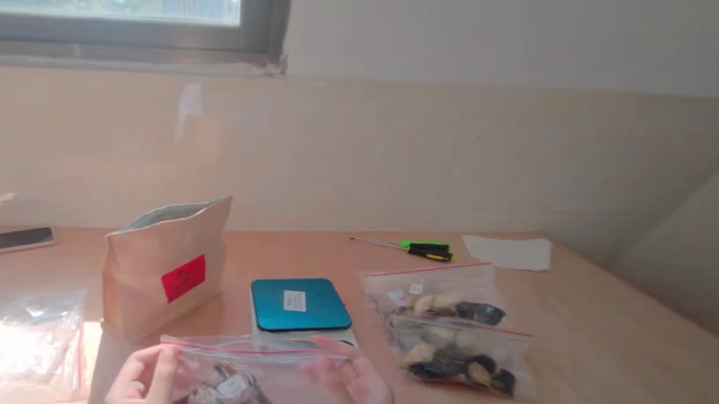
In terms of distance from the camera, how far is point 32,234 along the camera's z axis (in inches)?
20.82

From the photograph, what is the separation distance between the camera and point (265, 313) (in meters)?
0.451

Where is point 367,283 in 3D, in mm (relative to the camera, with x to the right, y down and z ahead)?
(12, 166, 563)

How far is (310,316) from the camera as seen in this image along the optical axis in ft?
1.516

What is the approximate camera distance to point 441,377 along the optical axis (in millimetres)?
427

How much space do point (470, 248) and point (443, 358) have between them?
1.393 feet

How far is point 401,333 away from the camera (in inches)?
18.44

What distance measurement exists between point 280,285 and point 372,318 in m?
0.146

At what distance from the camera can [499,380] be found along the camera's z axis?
0.442 m

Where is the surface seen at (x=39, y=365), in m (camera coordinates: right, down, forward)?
(-0.354, 0.243, 0.293)

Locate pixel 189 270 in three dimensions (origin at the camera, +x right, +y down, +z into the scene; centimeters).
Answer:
(-19.7, 10.6, 38.1)

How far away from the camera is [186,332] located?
0.409m

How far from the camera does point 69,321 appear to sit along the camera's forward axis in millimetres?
359

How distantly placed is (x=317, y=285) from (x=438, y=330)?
0.177 metres

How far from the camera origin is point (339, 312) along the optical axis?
1.586 feet
